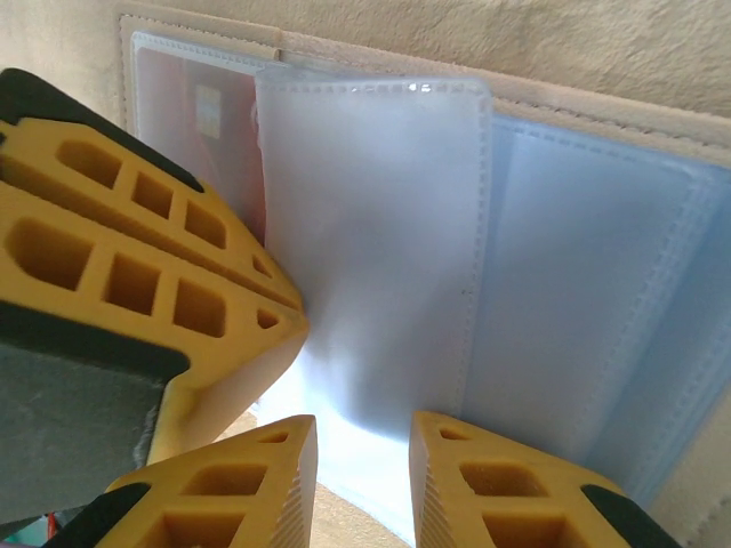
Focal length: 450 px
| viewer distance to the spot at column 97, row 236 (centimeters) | 6.9 |
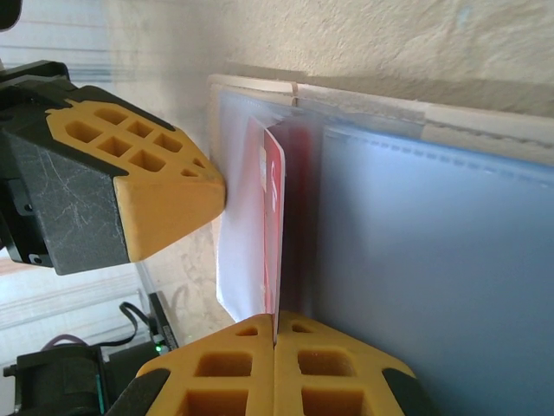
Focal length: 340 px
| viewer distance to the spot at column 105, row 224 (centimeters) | 11.5 |
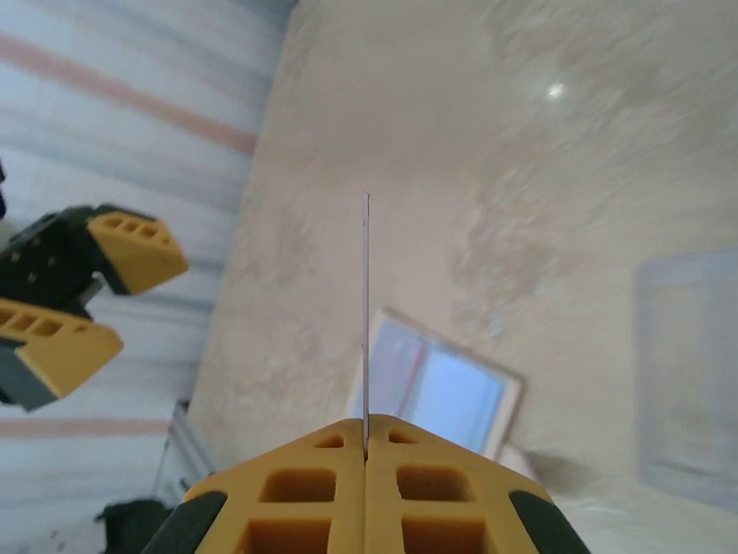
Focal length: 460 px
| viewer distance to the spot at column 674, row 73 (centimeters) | 26.7 |
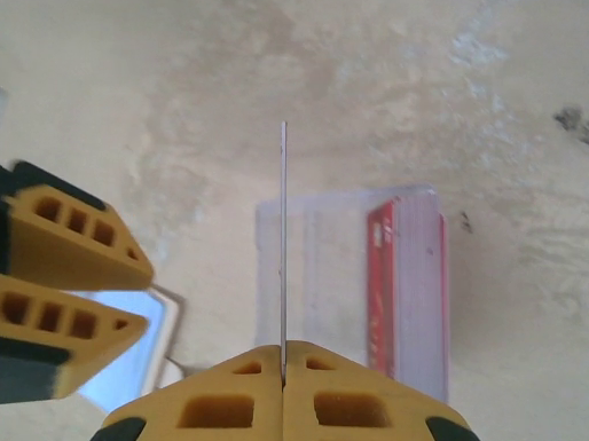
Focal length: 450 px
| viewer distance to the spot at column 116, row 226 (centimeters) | 18.9 |
